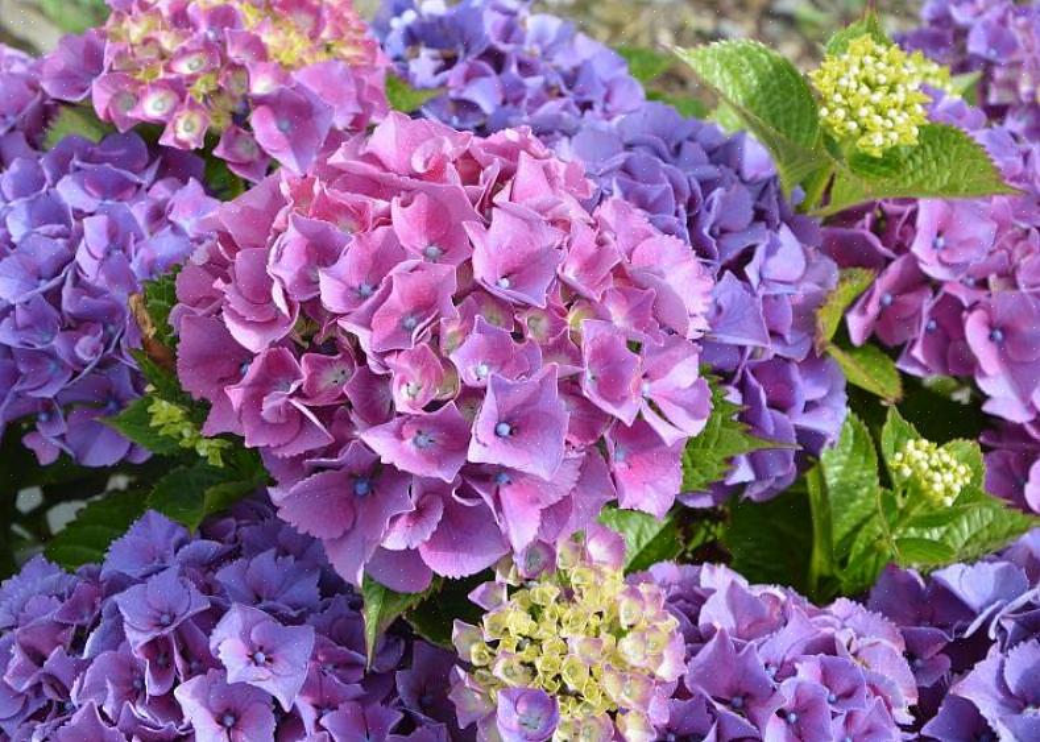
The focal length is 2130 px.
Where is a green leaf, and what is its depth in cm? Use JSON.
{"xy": [920, 171], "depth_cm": 76.8}
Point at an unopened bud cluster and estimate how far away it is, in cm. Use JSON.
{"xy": [875, 94], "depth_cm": 75.3}
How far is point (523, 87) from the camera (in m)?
0.844
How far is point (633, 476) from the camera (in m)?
0.657
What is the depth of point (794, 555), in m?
0.810
